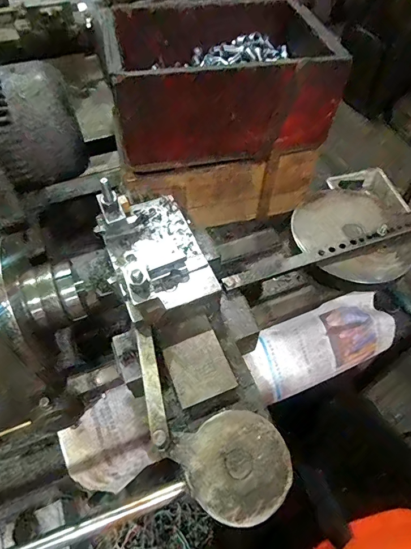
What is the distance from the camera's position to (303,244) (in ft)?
1.809

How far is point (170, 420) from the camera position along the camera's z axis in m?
0.414

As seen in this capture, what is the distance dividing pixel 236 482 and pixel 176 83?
503mm

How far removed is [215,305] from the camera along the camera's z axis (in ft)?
1.590

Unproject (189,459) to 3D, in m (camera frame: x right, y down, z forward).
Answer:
(-0.016, 0.184, 0.365)

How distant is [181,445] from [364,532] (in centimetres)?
24.6

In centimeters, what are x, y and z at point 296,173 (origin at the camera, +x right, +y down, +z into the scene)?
(17.1, -18.8, 68.1)

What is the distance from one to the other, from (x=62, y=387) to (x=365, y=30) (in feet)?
8.050

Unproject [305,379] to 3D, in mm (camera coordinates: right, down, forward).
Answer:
(159, 166, 582)

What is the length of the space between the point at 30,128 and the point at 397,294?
664 mm

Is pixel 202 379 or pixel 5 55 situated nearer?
pixel 202 379

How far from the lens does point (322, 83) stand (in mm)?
566

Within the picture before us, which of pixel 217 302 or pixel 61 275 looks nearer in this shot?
pixel 61 275

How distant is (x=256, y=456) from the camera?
0.365 meters

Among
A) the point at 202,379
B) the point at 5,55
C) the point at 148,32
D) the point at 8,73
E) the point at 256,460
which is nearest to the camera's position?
the point at 256,460

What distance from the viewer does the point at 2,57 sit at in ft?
3.395

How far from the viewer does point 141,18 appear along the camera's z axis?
24.30 inches

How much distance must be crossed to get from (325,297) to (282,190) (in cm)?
25.8

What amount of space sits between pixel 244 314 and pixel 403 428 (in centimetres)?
107.4

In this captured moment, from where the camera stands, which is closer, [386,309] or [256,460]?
[256,460]

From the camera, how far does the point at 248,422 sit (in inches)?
15.03

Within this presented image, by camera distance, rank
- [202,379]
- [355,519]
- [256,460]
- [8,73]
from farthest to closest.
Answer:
[8,73], [355,519], [202,379], [256,460]

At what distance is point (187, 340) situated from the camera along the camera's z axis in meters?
0.452
